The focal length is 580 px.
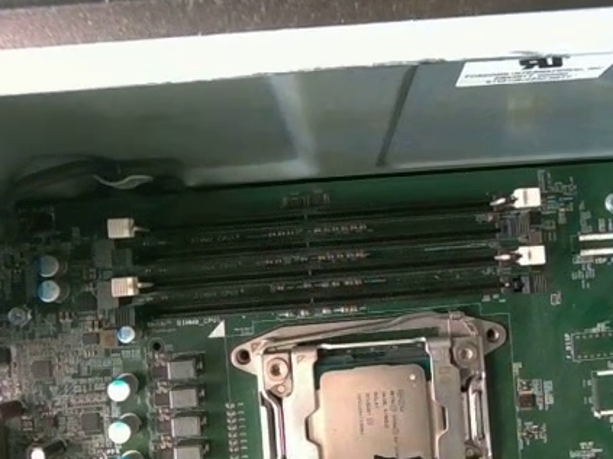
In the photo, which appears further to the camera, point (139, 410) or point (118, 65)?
point (139, 410)

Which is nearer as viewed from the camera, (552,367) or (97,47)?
(97,47)

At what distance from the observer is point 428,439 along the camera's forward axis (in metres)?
0.202

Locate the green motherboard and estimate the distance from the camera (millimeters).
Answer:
(599,333), 208 millimeters

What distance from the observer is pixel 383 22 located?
6.9 centimetres

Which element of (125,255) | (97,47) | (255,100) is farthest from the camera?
(125,255)

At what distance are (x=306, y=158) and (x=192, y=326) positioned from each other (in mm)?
78

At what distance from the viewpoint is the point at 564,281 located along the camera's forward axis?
21.0cm

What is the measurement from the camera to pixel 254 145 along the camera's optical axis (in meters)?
0.179

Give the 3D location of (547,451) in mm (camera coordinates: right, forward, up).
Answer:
(91, 206, -84)

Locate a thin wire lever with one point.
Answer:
(338, 327)

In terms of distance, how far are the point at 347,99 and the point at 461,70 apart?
28 millimetres

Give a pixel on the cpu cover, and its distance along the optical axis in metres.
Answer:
(283, 409), 0.209 metres

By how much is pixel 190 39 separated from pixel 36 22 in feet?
0.059

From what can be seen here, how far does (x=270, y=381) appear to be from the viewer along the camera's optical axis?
0.688 ft

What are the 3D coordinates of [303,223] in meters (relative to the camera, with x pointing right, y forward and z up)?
(-0.001, 0.216, 0.002)

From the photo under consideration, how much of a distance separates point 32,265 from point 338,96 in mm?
153

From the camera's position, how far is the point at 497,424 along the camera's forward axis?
0.208 m

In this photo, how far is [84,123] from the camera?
0.152 m

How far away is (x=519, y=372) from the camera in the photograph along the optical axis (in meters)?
0.209
